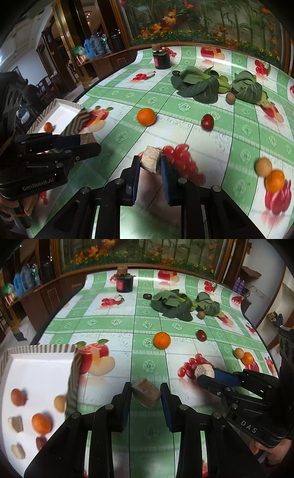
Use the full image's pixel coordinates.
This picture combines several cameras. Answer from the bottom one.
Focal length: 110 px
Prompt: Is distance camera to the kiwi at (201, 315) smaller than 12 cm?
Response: No

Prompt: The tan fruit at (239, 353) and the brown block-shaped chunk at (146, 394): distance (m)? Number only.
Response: 0.247

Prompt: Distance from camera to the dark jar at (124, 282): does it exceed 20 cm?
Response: Yes

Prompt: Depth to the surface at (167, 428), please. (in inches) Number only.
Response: 5.1

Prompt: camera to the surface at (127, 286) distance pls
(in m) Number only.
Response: 0.311

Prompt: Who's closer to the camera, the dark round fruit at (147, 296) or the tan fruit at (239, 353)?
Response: tan fruit

